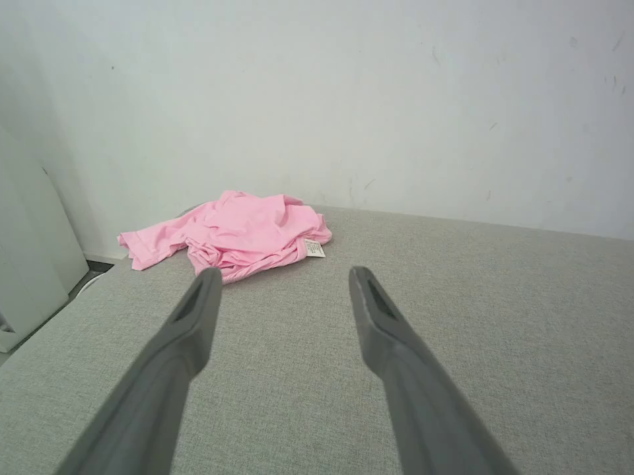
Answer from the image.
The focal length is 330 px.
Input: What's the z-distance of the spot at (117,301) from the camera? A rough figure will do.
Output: around 348 mm
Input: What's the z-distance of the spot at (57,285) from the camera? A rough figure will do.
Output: around 836 mm
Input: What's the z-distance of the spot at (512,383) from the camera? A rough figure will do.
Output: around 255 mm
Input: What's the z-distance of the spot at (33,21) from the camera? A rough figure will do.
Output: around 635 mm
